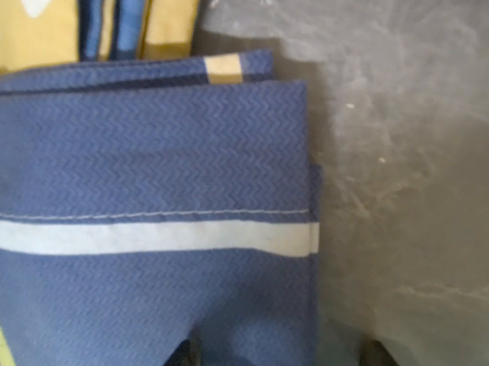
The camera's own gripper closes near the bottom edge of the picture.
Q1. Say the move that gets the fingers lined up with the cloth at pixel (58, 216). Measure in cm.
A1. left: 5.9 centimeters; up: 4.0 centimeters

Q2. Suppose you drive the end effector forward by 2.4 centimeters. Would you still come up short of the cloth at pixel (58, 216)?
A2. no

